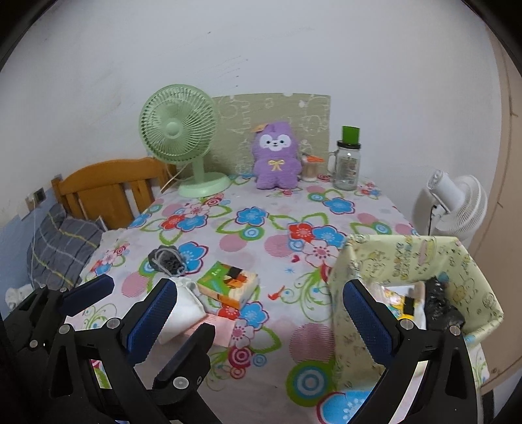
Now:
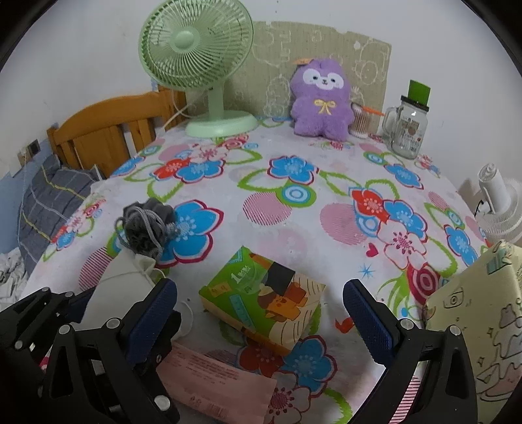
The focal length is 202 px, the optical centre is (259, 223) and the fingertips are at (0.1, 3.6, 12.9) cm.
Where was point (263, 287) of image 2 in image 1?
[226, 276]
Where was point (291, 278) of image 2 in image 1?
[240, 272]
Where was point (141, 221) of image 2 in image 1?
[170, 254]
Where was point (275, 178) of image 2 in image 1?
[239, 224]
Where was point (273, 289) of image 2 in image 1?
[231, 277]
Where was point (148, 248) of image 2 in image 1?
[178, 267]
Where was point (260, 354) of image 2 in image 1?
[228, 311]
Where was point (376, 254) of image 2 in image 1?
[298, 261]
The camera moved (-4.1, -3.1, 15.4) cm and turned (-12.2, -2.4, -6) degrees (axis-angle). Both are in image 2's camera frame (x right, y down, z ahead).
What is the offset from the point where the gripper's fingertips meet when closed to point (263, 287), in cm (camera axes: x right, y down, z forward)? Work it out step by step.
In image 1: (226, 276)
Lens distortion: small
Without the rotation = (226, 276) rotated by (12.2, 2.4, 6) degrees = (233, 229)
Shift in y = 229 − 287 = -58 px
Pixels from centre = 229 − 223 = 6 px
Depth = (focal length × move down − pixels from centre × move ahead) / shift = (202 × (-3.1) − 6 × 15.4) / (-58) = (-626.2 − 92.4) / (-58) = -718.6 / (-58) = 12.4 cm
Right of the camera ≈ 0.3 cm
Down from the camera ≈ 4.1 cm
Offset = (right, down, depth) − fingertips = (0.3, 4.1, 12.4) − (0.1, 3.6, 12.9) = (0.2, 0.5, -0.5) cm
Between the fingers? yes
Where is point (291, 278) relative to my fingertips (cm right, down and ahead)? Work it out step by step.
In image 1: (240, 272)
Lens distortion: small
Without the rotation = (240, 272) rotated by (12.2, 2.4, 6) degrees = (246, 226)
Shift in y = 226 − 278 = -52 px
Pixels from centre = 226 − 223 = 3 px
Depth = (focal length × move down − pixels from centre × move ahead) / shift = (202 × (-3.1) − 3 × 15.4) / (-52) = (-626.2 − 46.2) / (-52) = -672.4 / (-52) = 12.9 cm
Right of the camera = (x − centre x) × depth / focal length = (291 − 259) × 12.9 / 202 = 2.0 cm
Down from the camera = (y − centre y) × depth / focal length = (278 − 223) × 12.9 / 202 = 3.5 cm
Offset = (right, down, depth) − fingertips = (2.0, 3.5, 12.9) − (0.1, 3.6, 12.9) = (1.9, -0.1, 0.0) cm
Between the fingers? maybe
